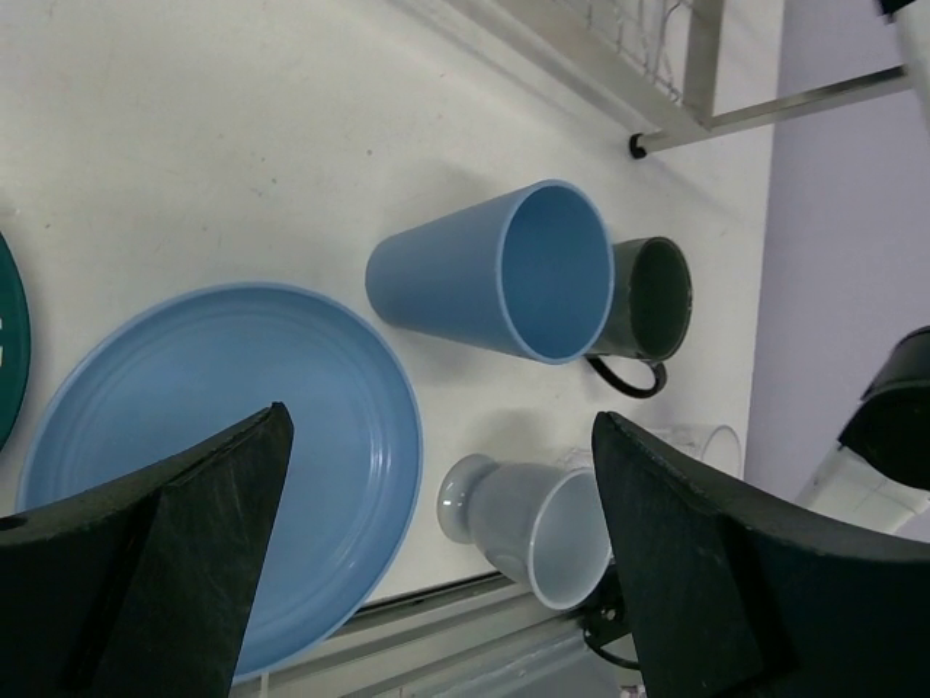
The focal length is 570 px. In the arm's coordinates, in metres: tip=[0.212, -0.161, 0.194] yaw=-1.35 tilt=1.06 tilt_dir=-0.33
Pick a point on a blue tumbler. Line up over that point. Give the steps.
Blue tumbler: at (494, 277)
Where the gripper would land: (204, 372)
Error right in the image ≈ 0.081 m
Error up in the image ≈ 0.046 m
Image right, in the arm's axes = (cos(yaw), sin(yaw)) = (cos(-1.35), sin(-1.35)) = (0.219, -0.976)
Image up, in the arm's axes = (-sin(yaw), cos(yaw)) = (0.976, 0.219)
Move = error right × image right + error up × image up = 0.081 × (0.219, -0.976) + 0.046 × (0.976, 0.219) = (0.063, -0.069) m
Goal = tip + move = (0.212, -0.161) + (0.063, -0.069) = (0.275, -0.230) m
Distance to move = √(0.063² + (-0.069)²) = 0.093 m
Lined up already (within 0.02 m)? 0.093 ≥ 0.02, so no
